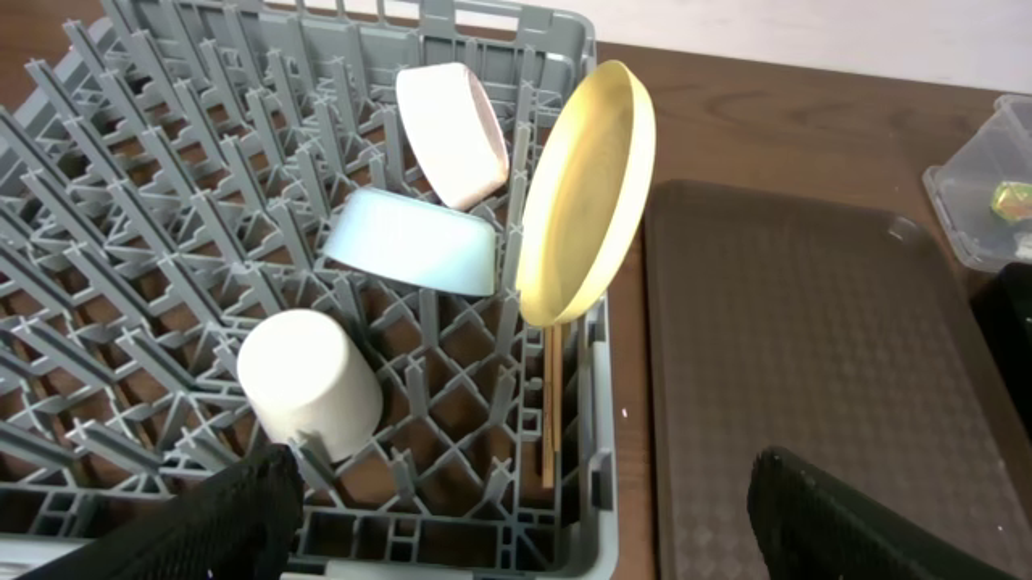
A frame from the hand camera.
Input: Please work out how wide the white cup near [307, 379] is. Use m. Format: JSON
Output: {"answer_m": 0.064}
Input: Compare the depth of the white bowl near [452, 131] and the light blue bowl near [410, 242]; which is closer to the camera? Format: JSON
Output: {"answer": "light blue bowl"}
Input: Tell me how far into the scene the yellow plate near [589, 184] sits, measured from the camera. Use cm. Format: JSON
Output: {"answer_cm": 38.9}
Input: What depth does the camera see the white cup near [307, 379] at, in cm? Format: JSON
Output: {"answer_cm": 27.4}
